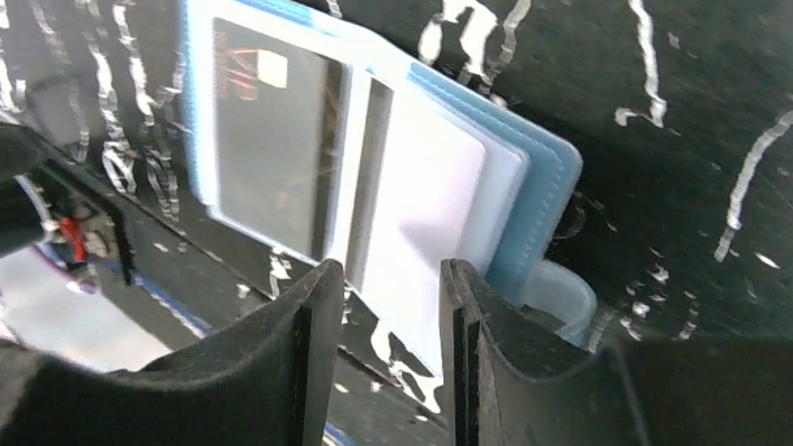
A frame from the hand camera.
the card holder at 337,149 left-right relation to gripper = Left.
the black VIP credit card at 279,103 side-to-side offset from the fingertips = Left: 3.8 cm.
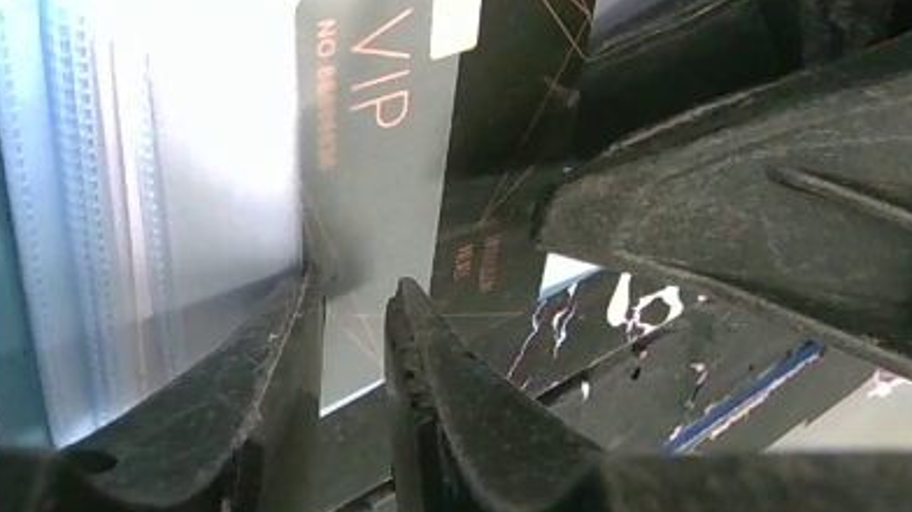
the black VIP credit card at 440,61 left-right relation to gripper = Right.
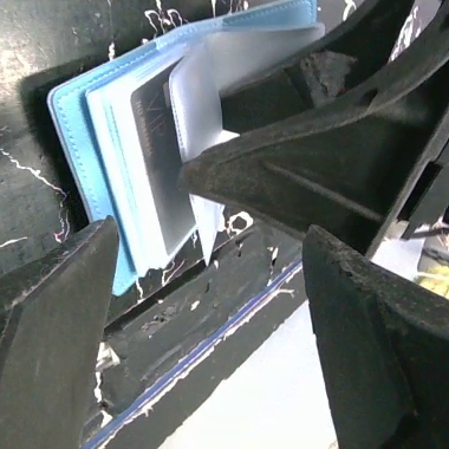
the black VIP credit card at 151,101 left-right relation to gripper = Left.
